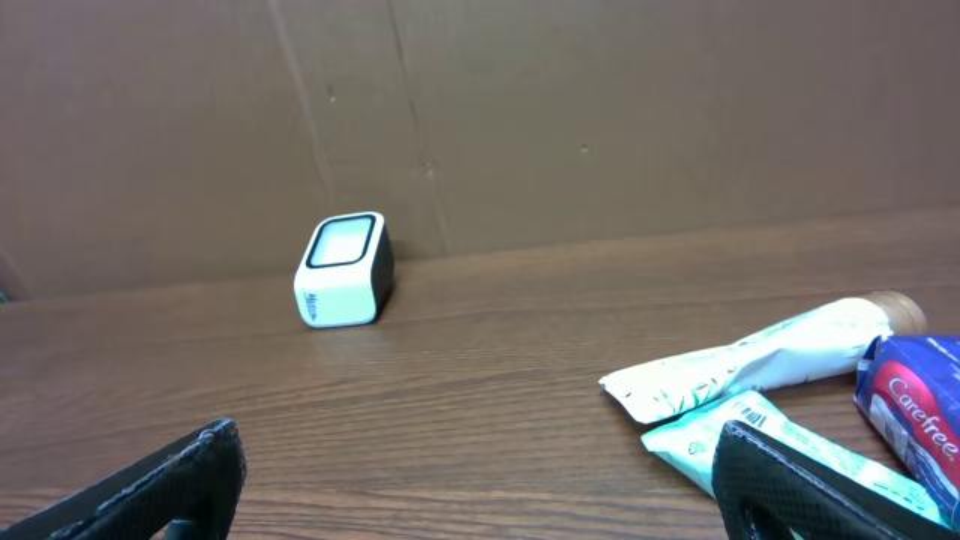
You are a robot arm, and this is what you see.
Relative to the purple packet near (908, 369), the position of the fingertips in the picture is lower.
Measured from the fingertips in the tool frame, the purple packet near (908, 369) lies 9.1 inches right, 3.4 inches down and 5.6 inches forward.
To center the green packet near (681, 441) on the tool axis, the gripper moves 4.8 inches right and 5.6 inches down.
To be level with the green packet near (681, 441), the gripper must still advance 5.8 inches.
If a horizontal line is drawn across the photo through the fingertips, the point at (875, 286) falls above it.
